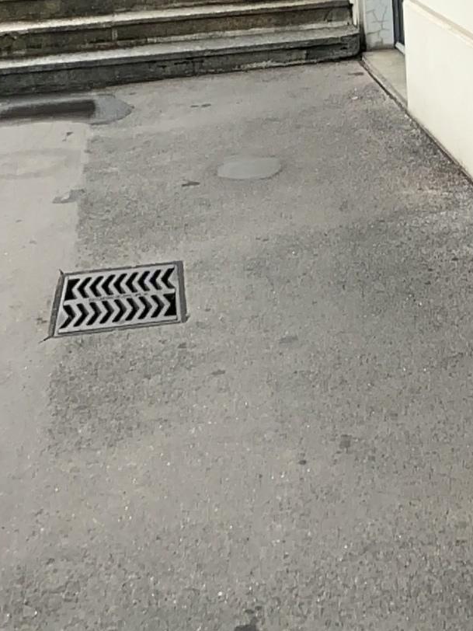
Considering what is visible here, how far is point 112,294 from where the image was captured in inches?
159

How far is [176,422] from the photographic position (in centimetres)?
319

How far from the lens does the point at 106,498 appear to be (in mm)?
2871

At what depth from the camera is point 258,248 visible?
14.2 feet

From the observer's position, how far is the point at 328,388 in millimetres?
3281

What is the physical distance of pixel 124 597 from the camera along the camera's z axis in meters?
2.51

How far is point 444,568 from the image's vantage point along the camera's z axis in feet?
8.15

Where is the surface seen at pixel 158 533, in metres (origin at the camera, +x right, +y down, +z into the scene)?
(-0.16, 0.45, 2.71)

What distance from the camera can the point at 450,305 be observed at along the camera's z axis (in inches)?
146

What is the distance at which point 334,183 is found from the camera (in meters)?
4.95
